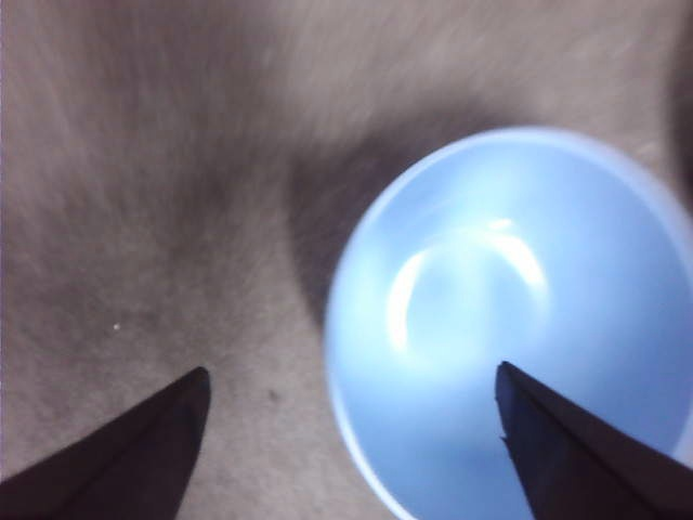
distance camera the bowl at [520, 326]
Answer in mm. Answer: 210
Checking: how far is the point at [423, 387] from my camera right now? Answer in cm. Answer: 20.2
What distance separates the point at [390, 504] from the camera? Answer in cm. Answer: 14.9
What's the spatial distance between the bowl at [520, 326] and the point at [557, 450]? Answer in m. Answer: 0.124
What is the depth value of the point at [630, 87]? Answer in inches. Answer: 9.3
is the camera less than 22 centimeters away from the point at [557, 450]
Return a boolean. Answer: True
